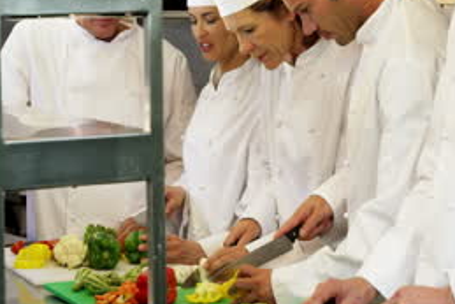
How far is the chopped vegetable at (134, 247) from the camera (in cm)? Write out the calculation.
Endpoints: (132, 231), (137, 264)
Real size ≈ 8.0 cm
Apparent size = sqrt((137 - 132)^2 + (264 - 231)^2) = 33 px
Focal length ≈ 1240 px
Distance from the camera = focal length * real size / apparent size = 1240 * 8.0 / 33 = 300.6 cm
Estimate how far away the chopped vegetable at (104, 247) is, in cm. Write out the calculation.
Endpoints: (100, 224), (100, 270)
Real size ≈ 10.7 cm
Apparent size = 270 - 224 = 46 px
Distance from the camera = focal length * real size / apparent size = 1240 * 10.7 / 46 = 288.4 cm
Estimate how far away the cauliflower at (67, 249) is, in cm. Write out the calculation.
Endpoints: (52, 251), (86, 251)
Real size ≈ 8.1 cm
Apparent size = 86 - 52 = 34 px
Distance from the camera = focal length * real size / apparent size = 1240 * 8.1 / 34 = 295.4 cm
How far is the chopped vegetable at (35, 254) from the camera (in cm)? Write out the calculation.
Endpoints: (15, 256), (52, 256)
Real size ≈ 8.8 cm
Apparent size = 52 - 15 = 37 px
Distance from the camera = focal length * real size / apparent size = 1240 * 8.8 / 37 = 294.9 cm
